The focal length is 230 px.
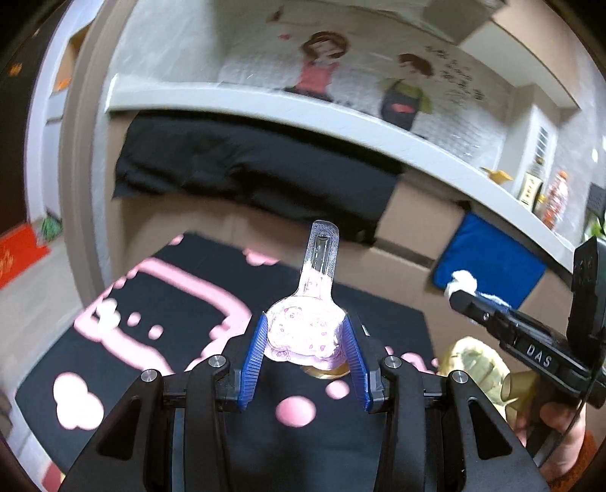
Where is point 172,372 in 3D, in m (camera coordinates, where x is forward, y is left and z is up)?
(0.230, 0.164, -0.146)

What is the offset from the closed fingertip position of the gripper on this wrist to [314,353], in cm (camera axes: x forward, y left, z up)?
(-1.9, -0.6, -1.5)

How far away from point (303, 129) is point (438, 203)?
299 mm

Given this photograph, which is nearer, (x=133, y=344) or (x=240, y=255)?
(x=133, y=344)

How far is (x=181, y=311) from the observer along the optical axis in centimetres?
31.8

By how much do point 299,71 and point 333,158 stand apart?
0.734m

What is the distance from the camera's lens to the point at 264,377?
27.0cm

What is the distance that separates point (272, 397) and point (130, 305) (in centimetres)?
25.5

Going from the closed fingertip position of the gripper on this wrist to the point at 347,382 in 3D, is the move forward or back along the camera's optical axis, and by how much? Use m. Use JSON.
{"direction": "forward", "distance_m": 0.163}

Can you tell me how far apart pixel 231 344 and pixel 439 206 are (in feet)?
1.511

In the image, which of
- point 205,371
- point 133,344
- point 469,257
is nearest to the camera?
point 205,371

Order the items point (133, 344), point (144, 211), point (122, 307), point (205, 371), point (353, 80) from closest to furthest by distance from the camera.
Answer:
point (205, 371) → point (133, 344) → point (122, 307) → point (144, 211) → point (353, 80)

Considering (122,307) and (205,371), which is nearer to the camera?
(205,371)

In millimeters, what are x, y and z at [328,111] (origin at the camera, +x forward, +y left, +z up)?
(348, -42, 252)

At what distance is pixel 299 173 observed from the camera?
0.387 m

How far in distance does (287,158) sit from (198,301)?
0.288 meters

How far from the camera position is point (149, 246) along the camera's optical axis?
569 mm

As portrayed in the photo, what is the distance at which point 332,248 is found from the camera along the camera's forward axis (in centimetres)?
15.0

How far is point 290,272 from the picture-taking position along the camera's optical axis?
1.596ft

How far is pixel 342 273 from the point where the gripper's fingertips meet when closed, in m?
0.380

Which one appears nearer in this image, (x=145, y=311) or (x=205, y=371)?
(x=205, y=371)

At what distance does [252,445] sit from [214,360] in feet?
0.661

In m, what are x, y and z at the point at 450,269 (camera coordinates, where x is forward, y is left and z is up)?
(0.446, -0.327, -0.030)

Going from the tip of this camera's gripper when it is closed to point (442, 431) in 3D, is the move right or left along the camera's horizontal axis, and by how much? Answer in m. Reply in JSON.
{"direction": "right", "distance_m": 0.047}

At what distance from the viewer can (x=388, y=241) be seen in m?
0.464

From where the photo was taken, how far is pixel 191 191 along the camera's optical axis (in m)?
0.453

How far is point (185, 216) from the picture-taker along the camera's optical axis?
1.673ft
